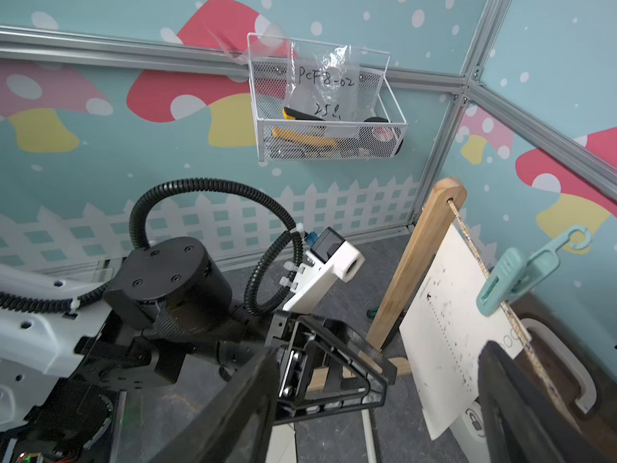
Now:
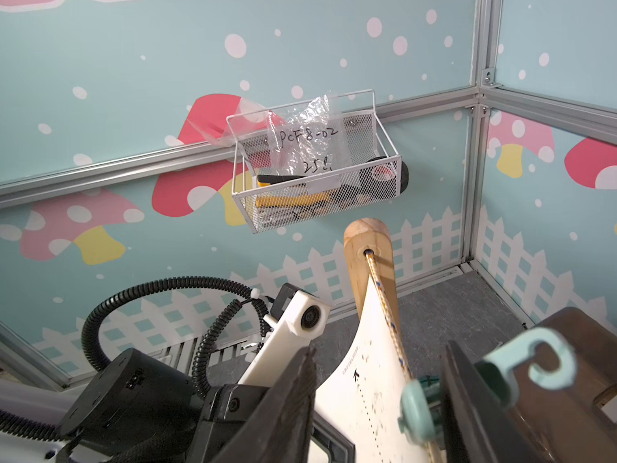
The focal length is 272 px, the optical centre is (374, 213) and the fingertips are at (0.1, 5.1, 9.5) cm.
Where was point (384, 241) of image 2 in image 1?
[463, 195]
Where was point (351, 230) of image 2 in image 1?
[446, 183]
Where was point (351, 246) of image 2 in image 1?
[444, 194]
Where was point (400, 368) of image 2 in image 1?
[483, 277]
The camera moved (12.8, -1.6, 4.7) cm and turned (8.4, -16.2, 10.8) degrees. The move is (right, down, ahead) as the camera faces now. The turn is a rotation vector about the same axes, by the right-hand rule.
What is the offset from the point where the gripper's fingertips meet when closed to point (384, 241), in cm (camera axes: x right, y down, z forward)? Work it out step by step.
In image 1: (463, 195)
Lens distortion: small
Corrected for the turn = (463, 195) rotated by (-8.4, 16.2, -10.8) degrees = (557, 209)
Disparity in x = 557 - 384 = 173 px
Pixels from centre = 557 - 374 = 183 px
Depth = (focal length · move right - pixels from centre · move ahead) / disparity = (272 · 12.8 - 183 · 4.7) / 173 = (3481.6 - 860.1) / 173 = 2621.5 / 173 = 15.2 cm
Right of the camera = (x - centre x) · depth / focal length = (384 - 374) · 15.2 / 272 = 0.6 cm
Down from the camera = (y - centre y) · depth / focal length = (241 - 213) · 15.2 / 272 = 1.6 cm
From the fingertips = (right, down, depth) - fingertips = (0.6, 1.6, 15.2) - (0.1, 5.1, 9.5) = (0.5, -3.5, 5.7) cm
Between the fingers? no
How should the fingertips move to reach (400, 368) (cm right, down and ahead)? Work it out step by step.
In image 1: (483, 277)
Lens distortion: small
Corrected for the turn = (483, 277) rotated by (-8.4, 16.2, -10.8) degrees = (613, 302)
Disparity in x = 613 - 400 = 213 px
Pixels from centre = 613 - 374 = 239 px
Depth = (focal length · move right - pixels from centre · move ahead) / disparity = (272 · 12.8 - 239 · 4.7) / 213 = (3481.6 - 1123.3) / 213 = 2358.3 / 213 = 11.1 cm
Right of the camera ≈ 1.1 cm
Down from the camera ≈ 5.9 cm
From the fingertips = (right, down, depth) - fingertips = (1.1, 5.9, 11.1) - (0.1, 5.1, 9.5) = (1.0, 0.8, 1.6) cm
Between the fingers? maybe
